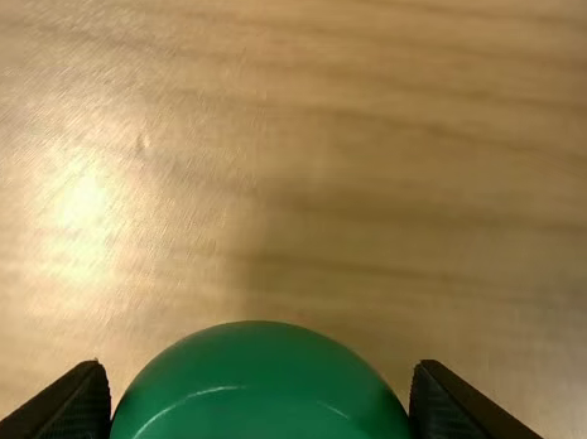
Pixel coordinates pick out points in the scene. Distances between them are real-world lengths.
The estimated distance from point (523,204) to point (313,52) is 2.5 inches.
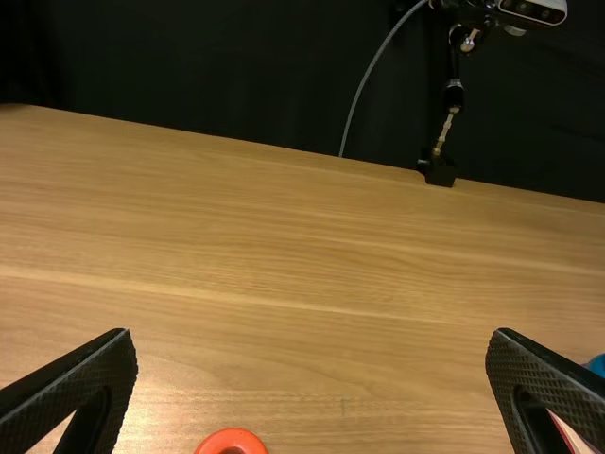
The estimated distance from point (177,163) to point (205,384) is 13.0 inches.
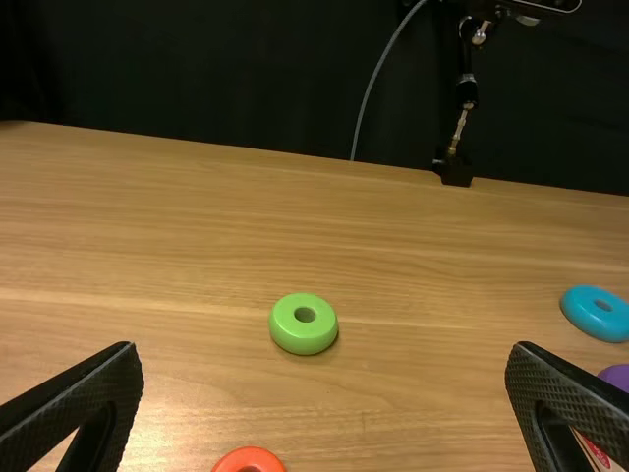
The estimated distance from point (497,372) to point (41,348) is 12.9 inches.
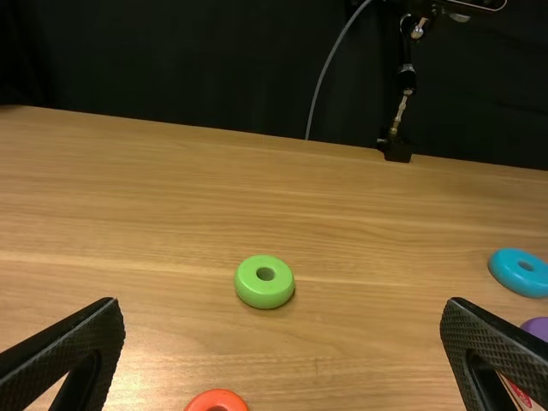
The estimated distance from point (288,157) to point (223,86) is 7.7 inches.
